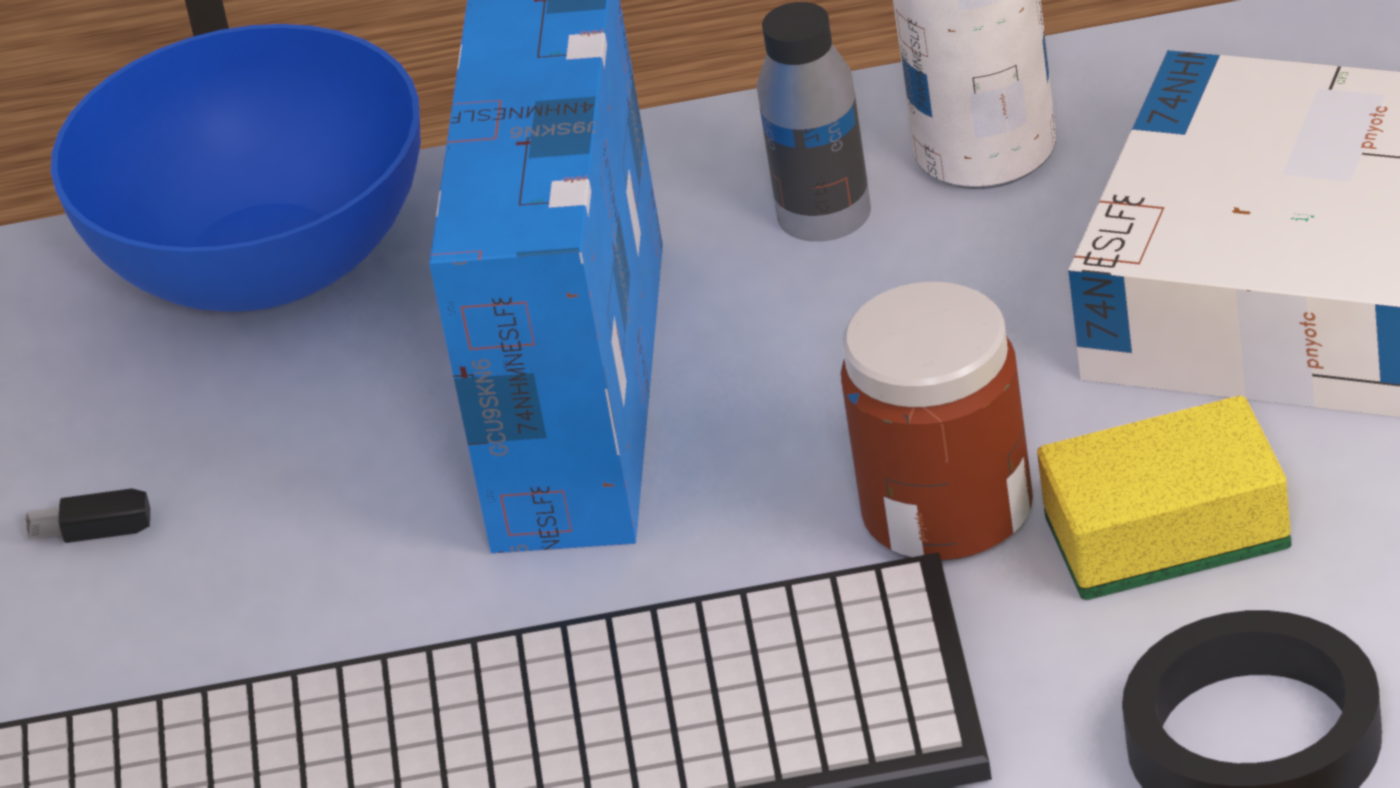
Input: Distance, the box at pixel [549, 271] to the jar at pixel [935, 421] in feet? Just the number.
Output: 0.6
Input: Checking: how far is the box at pixel [549, 271] from my camera right now in feet? Just the number.
Output: 7.1
Input: How far does the camera sit from the plug at pixel [92, 516] in feet? Just the number.
Output: 7.5
Input: Checking: how far is the jar at pixel [935, 421] from my camera right now in feet? Just the number.
Output: 7.1
